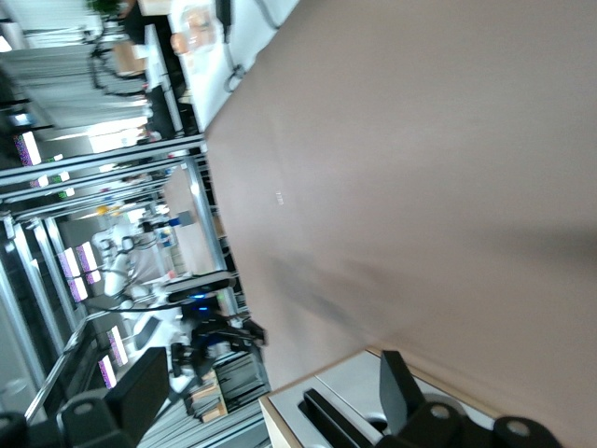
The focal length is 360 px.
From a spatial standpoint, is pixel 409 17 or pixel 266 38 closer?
pixel 409 17

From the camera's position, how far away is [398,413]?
120 mm

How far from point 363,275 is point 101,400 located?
1.623 ft

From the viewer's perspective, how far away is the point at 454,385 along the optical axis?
44.8cm

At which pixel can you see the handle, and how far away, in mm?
(326, 422), 424 mm

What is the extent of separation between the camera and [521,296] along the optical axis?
1.076ft

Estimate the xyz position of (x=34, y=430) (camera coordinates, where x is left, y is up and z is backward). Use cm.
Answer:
(7.7, -5.9, -10.4)

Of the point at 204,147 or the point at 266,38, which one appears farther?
the point at 204,147

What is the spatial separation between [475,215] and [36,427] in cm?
35.5

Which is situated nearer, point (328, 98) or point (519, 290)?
point (519, 290)

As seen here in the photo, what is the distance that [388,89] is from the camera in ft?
1.339

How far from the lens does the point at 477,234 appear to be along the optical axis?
0.354 m

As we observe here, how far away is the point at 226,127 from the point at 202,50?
0.683ft

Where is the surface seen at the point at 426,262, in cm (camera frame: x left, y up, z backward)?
(-15.1, -4.5, -43.2)

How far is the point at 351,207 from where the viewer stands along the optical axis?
0.552 m

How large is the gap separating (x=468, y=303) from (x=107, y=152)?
4.245 ft

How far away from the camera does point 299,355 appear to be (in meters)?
1.007

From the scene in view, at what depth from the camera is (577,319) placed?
0.943 ft
